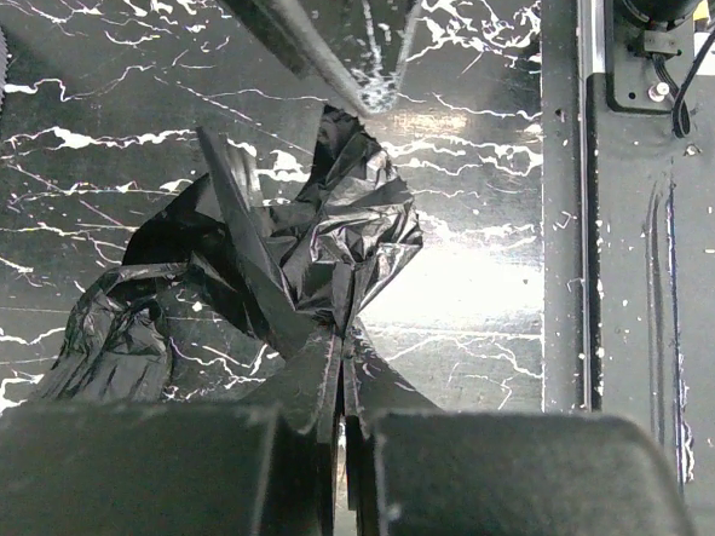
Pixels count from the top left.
Taking depth into account, the crumpled black trash bag near (304, 258) and the surface at (697, 321) are 361 millimetres apart.
When the surface at (117, 253) and the crumpled black trash bag near (304, 258) are compared by distance to the camera, the closer is the crumpled black trash bag near (304, 258).
The surface at (27, 199) and the surface at (599, 277) sit about 431 millimetres from each other.
The surface at (599, 277) lies at roughly 366 millimetres from the camera.
